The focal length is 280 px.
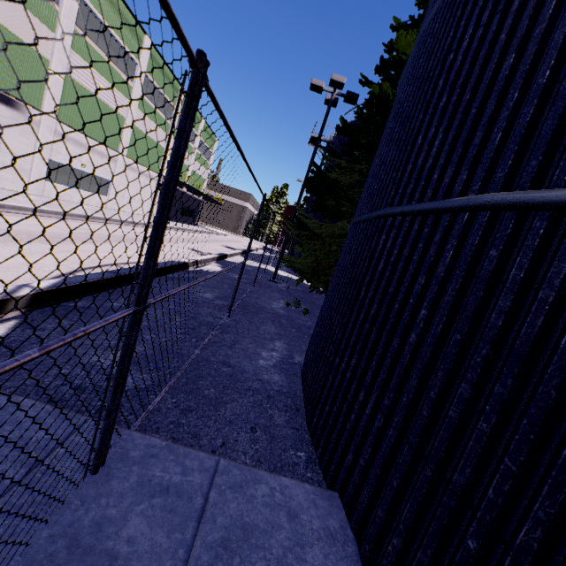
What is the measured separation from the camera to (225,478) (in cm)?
245

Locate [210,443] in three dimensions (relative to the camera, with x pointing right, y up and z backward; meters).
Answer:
(-0.77, -1.69, -2.97)

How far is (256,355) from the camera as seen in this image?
18.0 ft

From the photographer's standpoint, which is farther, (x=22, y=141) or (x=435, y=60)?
(x=22, y=141)

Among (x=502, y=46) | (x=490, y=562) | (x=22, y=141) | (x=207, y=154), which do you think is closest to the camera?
(x=490, y=562)

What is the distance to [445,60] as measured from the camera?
121 inches

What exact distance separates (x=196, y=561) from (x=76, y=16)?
88.6ft

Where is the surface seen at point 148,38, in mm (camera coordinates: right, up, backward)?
(-11527, 20900, -24188)

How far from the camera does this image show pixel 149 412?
2982 millimetres

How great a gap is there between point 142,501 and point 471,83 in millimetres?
4343

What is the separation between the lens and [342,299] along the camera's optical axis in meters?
4.05

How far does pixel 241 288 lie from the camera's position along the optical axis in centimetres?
1099

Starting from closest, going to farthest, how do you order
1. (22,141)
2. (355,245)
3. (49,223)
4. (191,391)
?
1. (191,391)
2. (355,245)
3. (49,223)
4. (22,141)

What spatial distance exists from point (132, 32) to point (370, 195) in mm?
29212

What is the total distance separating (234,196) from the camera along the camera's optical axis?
239 ft

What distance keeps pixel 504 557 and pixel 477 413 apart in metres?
0.66

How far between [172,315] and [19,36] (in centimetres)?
2014

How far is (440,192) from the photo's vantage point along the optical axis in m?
2.51

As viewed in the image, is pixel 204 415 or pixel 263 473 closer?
pixel 263 473

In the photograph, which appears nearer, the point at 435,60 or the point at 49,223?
the point at 435,60

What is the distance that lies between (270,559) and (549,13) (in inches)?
166

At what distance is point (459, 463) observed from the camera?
5.65 ft

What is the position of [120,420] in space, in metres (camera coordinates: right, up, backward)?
(-1.66, -1.41, -2.89)
